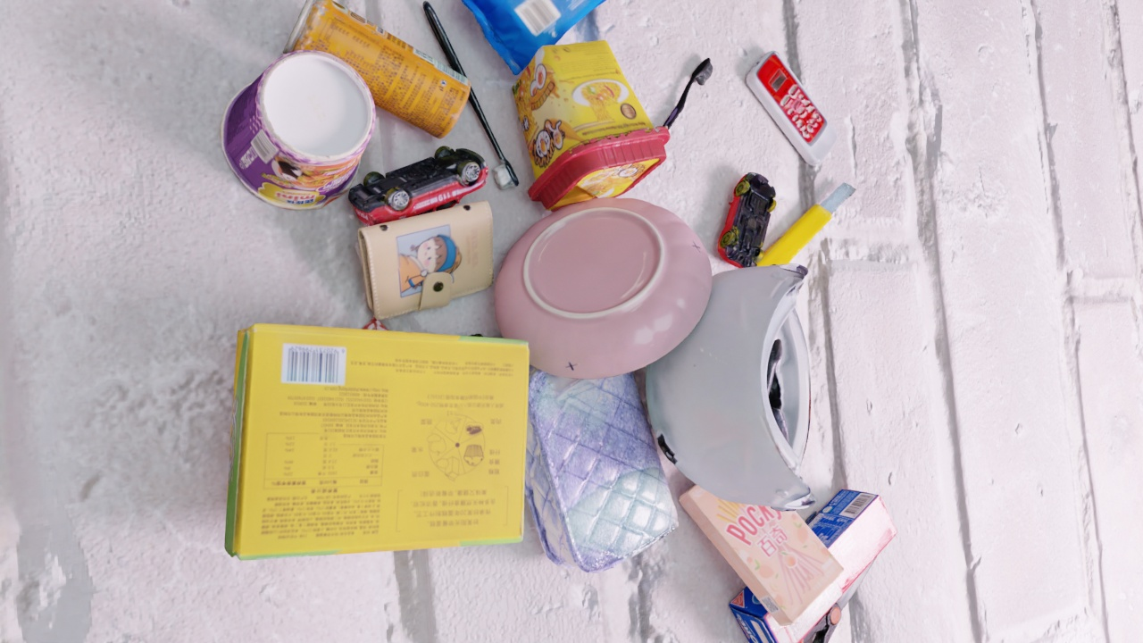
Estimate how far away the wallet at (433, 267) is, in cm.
69.1
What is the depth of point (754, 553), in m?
0.804
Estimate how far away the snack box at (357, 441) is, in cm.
60.6
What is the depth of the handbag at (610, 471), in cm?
74.1
